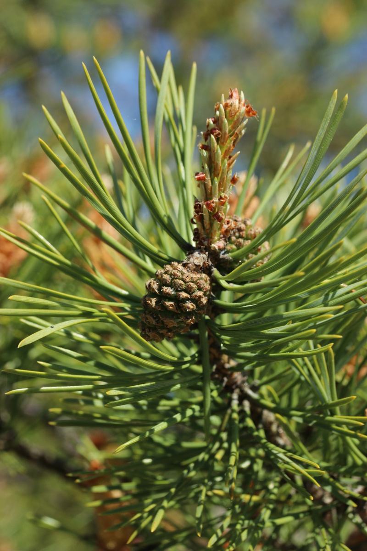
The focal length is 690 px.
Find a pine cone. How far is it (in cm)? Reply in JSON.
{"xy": [175, 297], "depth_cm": 15.9}
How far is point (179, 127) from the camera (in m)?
0.191
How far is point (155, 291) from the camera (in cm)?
16.0
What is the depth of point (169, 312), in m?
0.160
